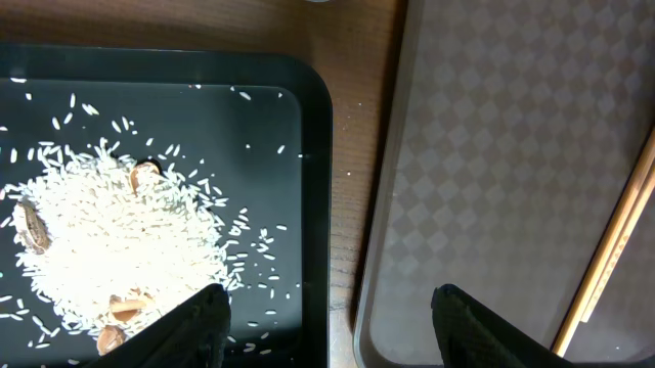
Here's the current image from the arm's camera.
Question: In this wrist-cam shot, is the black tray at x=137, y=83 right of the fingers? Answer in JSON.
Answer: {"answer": false}

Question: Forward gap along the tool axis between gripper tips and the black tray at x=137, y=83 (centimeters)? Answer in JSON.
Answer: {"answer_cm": 10.4}

